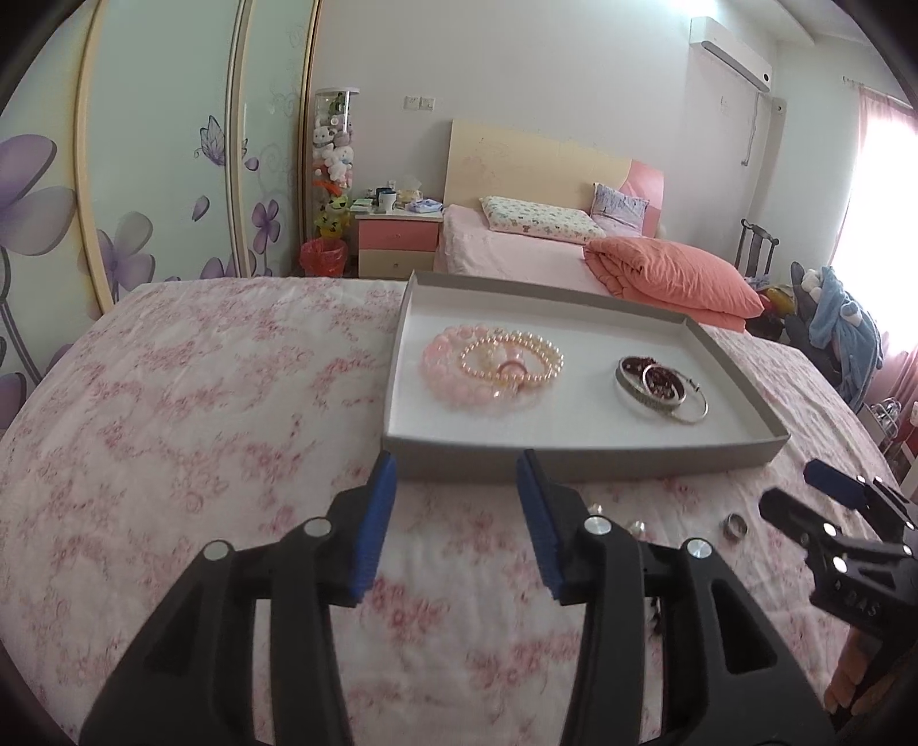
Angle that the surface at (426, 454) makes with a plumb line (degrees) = 1
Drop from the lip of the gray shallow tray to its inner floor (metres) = 0.033
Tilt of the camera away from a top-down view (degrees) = 53
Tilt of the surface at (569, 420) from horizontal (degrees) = 1
